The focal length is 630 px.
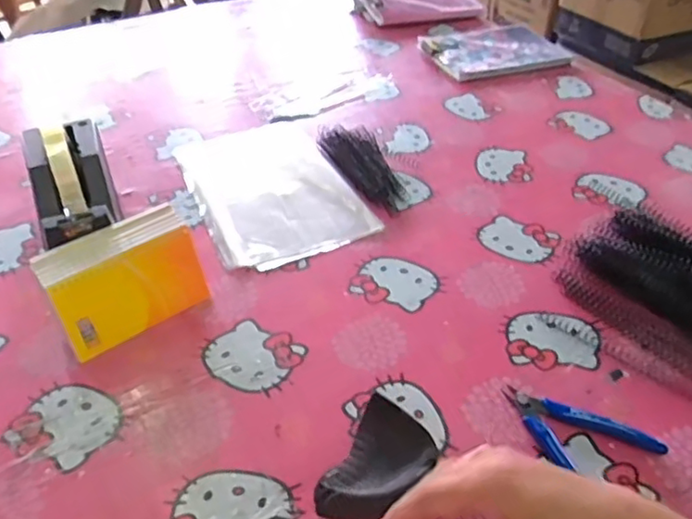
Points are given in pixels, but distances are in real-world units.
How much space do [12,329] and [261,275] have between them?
23.5 cm

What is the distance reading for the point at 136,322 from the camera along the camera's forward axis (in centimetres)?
57.0

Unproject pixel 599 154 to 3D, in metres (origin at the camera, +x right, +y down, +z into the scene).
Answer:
(0.324, -0.134, 0.800)

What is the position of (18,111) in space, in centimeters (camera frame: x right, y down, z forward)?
(-47.6, -21.5, 91.2)

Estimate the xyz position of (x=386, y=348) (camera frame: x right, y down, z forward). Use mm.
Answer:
(37, 80, 564)

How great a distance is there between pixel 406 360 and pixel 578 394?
0.15m

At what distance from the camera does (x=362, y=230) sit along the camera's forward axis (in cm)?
68.1

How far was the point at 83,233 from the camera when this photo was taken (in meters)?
0.56

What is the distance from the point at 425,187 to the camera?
2.482 ft

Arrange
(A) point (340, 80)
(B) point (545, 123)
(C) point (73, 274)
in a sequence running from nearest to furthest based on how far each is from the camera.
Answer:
1. (C) point (73, 274)
2. (B) point (545, 123)
3. (A) point (340, 80)

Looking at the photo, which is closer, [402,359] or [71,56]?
[402,359]

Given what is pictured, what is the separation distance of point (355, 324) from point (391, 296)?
5.2 cm

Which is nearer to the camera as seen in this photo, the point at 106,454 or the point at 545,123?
the point at 106,454

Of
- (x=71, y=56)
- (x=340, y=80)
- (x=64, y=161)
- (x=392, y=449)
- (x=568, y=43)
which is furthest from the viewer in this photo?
(x=568, y=43)

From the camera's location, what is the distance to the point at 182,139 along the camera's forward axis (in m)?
0.84

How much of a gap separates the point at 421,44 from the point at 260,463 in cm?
80.8

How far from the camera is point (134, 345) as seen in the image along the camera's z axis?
0.57 m

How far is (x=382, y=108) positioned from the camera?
2.975 feet

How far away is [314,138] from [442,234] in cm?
25.1

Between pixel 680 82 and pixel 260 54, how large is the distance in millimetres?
1266

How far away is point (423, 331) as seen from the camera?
0.58m

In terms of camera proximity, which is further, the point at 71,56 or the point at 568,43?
the point at 568,43

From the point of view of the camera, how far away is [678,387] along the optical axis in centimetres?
53.4
